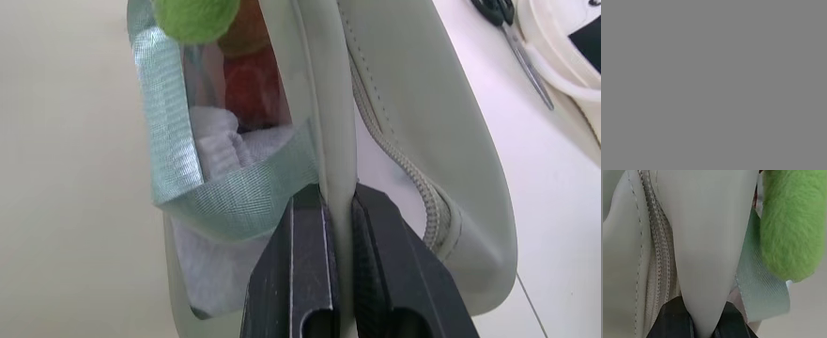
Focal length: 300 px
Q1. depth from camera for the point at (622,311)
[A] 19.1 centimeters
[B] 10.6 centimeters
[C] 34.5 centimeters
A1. B

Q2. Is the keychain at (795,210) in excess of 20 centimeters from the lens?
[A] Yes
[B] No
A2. B

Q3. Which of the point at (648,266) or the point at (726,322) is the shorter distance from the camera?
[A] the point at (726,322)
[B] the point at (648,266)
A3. A

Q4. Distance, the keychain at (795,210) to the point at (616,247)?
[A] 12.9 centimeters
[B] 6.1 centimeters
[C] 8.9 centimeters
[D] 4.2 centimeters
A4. B

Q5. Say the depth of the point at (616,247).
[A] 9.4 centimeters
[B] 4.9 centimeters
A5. A

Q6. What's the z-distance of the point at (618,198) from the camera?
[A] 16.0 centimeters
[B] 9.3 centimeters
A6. B

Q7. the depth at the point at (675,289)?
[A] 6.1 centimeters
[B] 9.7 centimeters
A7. B

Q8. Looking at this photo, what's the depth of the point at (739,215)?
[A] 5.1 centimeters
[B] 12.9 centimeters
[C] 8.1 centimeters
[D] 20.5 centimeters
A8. C

